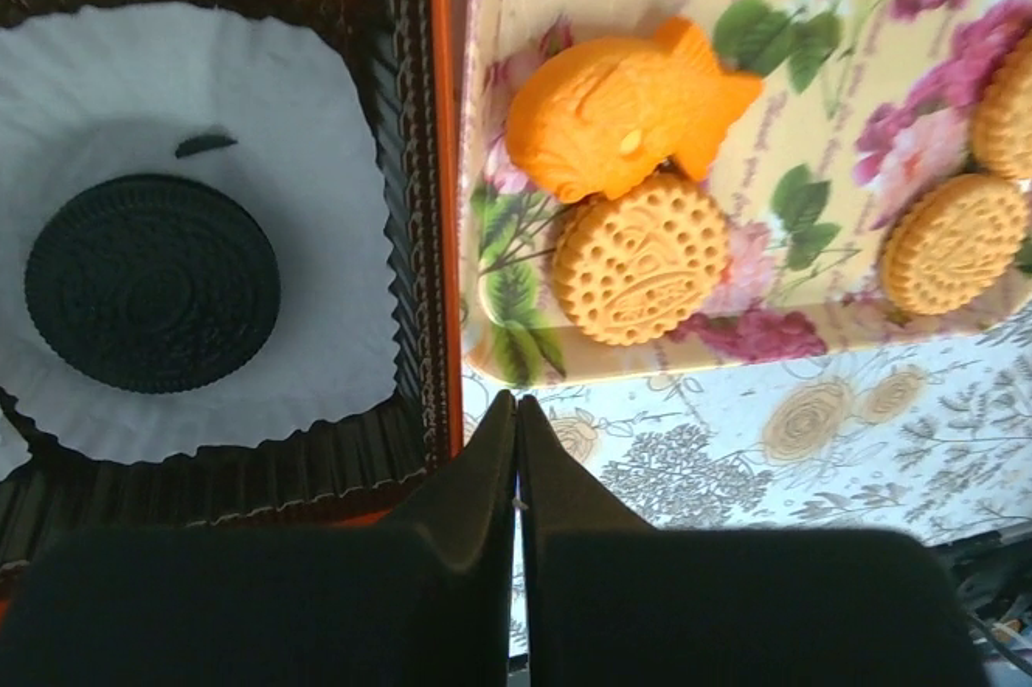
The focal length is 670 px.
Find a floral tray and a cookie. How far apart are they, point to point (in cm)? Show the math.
Floral tray: pixel (876, 27), depth ~ 16.8 cm
Cookie: pixel (643, 244), depth ~ 16.8 cm
Difference in the image plane ~ 8.1 cm
Depth difference = 16.8 - 16.8 = 0.0 cm
Distance = sqrt(difference in the image plane**2 + depth difference**2) = sqrt(8.1**2 + 0.0**2) = 8.1 cm
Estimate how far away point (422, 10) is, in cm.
9.1
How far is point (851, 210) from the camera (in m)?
0.20
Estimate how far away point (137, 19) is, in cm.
11.2
